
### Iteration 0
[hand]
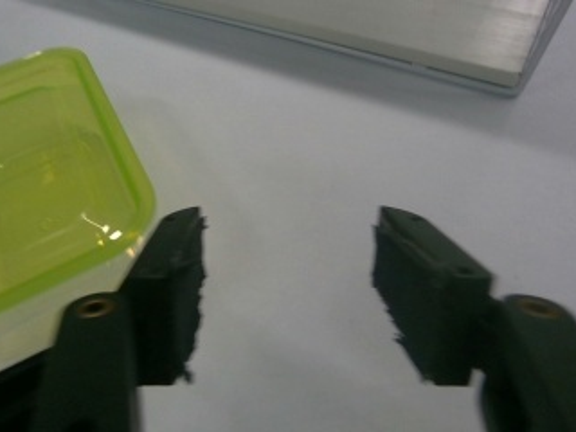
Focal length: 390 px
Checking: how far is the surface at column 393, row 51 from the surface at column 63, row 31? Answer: ~26.8 cm
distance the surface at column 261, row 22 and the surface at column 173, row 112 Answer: ~10.3 cm
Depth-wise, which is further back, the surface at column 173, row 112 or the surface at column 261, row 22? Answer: The surface at column 261, row 22

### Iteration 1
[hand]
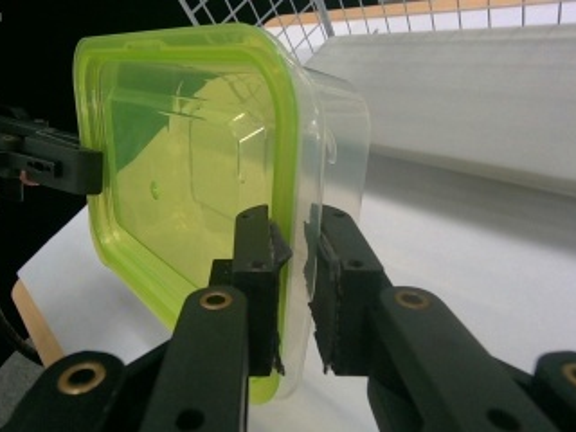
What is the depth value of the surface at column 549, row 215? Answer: ~24.8 cm
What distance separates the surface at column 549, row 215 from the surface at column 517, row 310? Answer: ~6.6 cm
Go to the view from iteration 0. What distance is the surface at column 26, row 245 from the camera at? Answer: ~19.1 cm
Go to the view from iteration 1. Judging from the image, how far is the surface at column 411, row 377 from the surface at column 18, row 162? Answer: ~22.3 cm
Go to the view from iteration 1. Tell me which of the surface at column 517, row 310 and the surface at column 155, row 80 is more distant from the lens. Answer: The surface at column 517, row 310
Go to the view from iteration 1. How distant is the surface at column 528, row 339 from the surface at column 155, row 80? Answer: ~23.3 cm
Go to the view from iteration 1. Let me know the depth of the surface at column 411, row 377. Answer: ~5.7 cm
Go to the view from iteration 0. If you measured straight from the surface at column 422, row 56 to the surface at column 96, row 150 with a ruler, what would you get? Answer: ~20.9 cm
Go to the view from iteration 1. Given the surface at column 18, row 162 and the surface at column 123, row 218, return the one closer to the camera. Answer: The surface at column 18, row 162
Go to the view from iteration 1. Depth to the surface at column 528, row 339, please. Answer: ~21.4 cm
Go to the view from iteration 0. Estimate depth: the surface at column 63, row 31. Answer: ~31.4 cm
